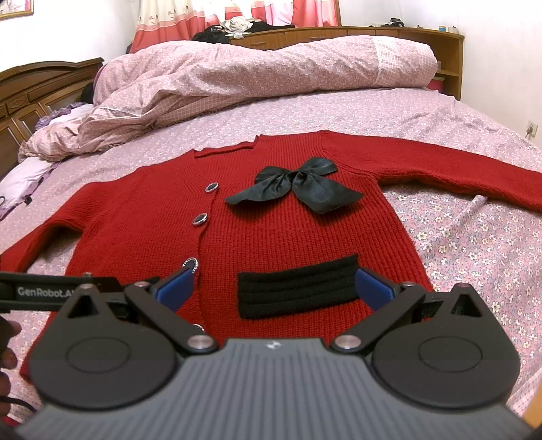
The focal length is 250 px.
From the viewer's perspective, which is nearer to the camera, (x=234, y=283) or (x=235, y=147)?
(x=234, y=283)

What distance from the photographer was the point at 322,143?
1.330 feet

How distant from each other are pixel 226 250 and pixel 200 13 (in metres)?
2.867

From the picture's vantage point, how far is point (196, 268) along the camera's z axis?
236mm

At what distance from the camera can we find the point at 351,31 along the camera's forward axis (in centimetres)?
192.1

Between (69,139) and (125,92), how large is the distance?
314 mm

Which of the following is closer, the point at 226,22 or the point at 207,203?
the point at 207,203

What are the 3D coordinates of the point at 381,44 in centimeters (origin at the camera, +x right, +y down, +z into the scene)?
(40.4, -62.2, 75.2)

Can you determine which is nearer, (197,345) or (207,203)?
(197,345)

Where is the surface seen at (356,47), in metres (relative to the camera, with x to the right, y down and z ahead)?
(0.291, -0.576, 0.741)

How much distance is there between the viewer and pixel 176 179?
402mm

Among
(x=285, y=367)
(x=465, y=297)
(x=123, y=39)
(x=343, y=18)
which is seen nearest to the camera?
(x=285, y=367)

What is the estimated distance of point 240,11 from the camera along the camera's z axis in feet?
7.046

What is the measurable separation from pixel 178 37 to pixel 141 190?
100.43 inches

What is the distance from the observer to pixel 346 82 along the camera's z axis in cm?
72.5

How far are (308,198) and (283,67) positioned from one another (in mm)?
578

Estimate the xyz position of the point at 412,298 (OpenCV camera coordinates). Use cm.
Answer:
(4.7, 3.1, 7.4)

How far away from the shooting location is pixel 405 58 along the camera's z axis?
0.693 meters

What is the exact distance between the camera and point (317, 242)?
9.80 inches

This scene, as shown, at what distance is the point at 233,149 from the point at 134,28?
290.7cm

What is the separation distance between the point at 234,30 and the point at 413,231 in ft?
8.452

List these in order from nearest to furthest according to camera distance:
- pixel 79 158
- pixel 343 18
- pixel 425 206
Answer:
pixel 425 206 → pixel 79 158 → pixel 343 18

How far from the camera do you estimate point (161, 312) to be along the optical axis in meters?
0.067
